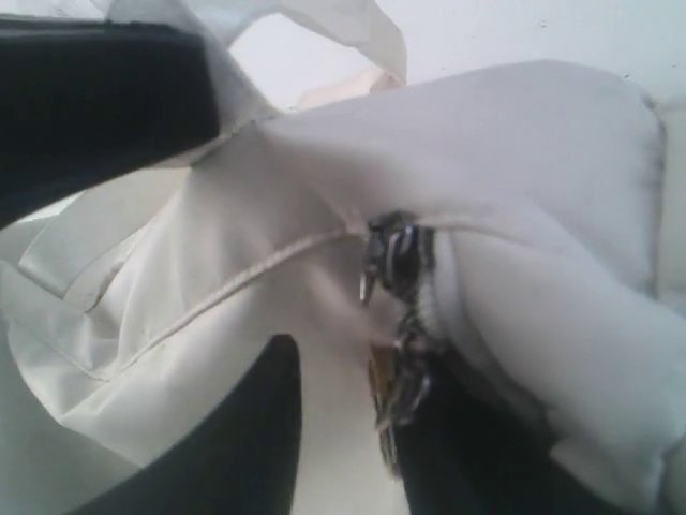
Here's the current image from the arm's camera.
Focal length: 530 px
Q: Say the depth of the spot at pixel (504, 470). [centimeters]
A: 6.9 cm
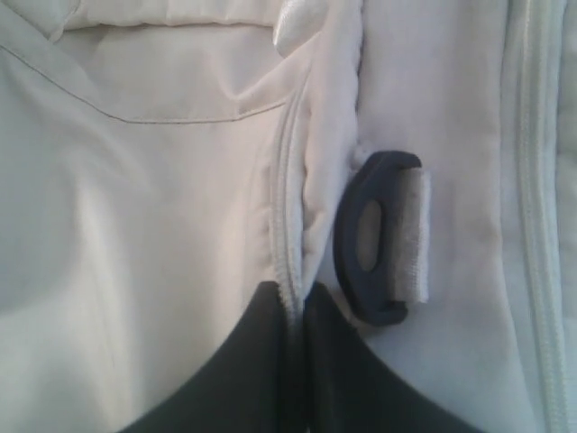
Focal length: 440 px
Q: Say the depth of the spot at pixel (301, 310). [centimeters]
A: 10.6 cm
